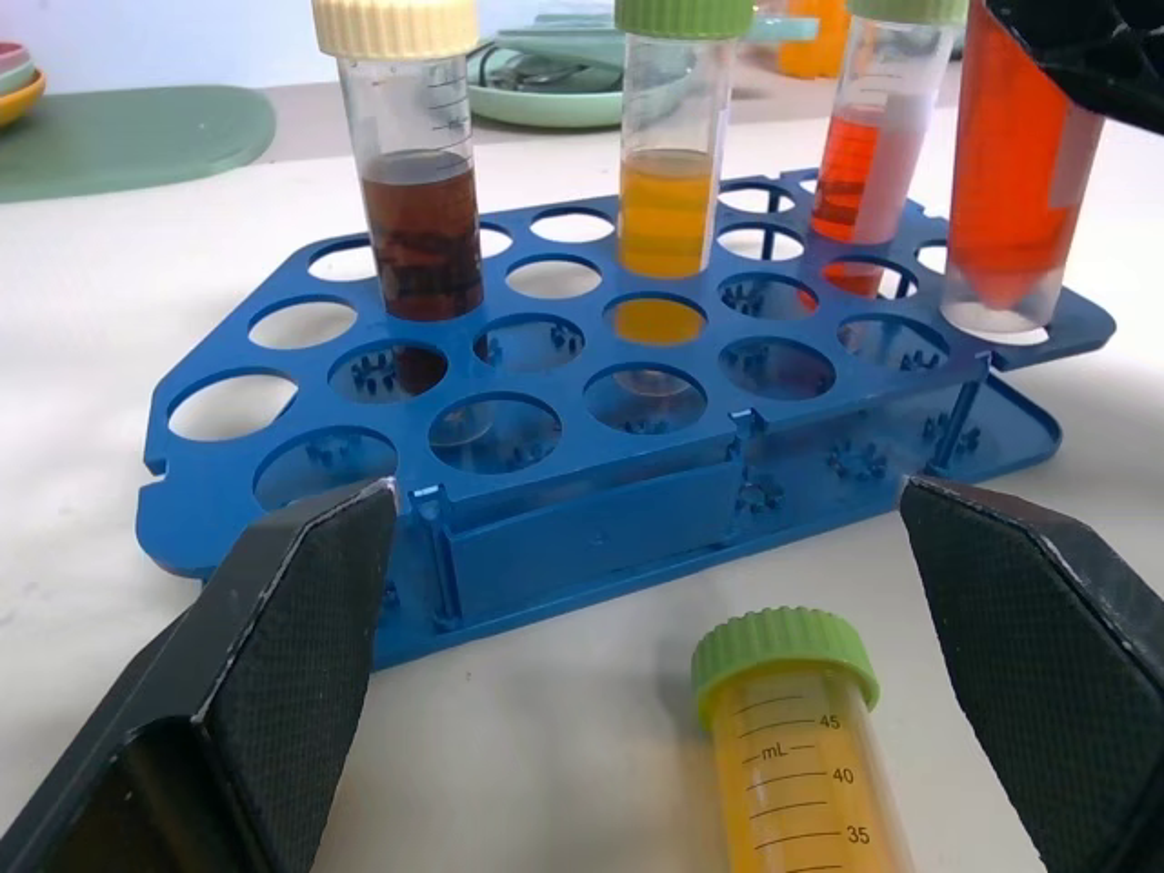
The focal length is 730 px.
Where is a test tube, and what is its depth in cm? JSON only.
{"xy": [782, 677], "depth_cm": 13.0}
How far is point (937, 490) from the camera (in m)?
0.09
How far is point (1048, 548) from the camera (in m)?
0.07
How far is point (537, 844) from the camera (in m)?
0.13
